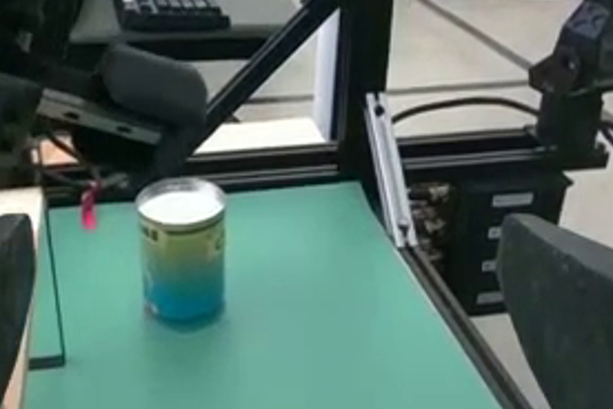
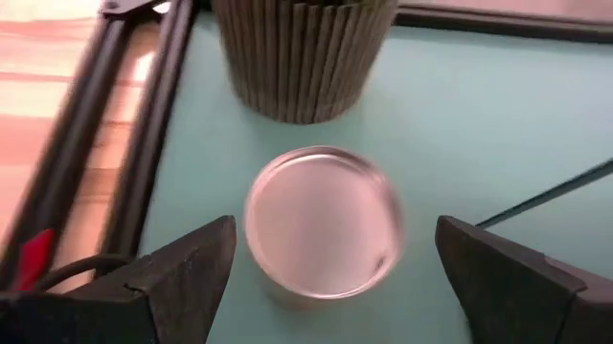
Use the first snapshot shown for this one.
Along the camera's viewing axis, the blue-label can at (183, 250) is 53 cm out.
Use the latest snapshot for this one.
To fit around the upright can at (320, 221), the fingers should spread 7 cm.
